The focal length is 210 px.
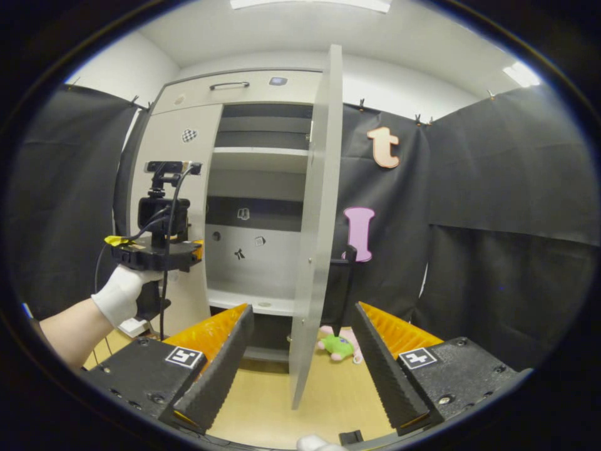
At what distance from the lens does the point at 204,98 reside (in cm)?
41.0

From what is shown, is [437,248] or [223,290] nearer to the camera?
[223,290]

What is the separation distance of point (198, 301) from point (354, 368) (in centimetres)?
68.1

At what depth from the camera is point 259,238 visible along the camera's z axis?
0.810 m

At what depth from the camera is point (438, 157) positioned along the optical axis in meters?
0.916

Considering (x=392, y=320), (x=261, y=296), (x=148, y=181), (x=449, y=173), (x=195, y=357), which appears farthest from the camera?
(x=449, y=173)

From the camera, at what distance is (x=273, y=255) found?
819 millimetres

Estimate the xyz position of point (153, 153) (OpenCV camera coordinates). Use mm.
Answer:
(-399, -225, 405)

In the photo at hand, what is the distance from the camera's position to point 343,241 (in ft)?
3.302

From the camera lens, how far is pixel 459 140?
2.403ft

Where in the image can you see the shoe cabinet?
(260, 169)

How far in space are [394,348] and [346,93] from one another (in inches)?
56.27

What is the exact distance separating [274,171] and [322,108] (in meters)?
0.462

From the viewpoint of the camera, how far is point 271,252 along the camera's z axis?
0.818m

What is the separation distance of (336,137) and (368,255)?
91.9 centimetres

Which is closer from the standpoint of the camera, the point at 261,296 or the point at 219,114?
the point at 219,114

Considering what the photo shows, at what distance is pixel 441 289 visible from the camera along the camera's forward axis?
0.860 metres

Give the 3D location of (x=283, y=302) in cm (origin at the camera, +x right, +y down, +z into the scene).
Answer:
(-5.2, 27.2, 57.9)
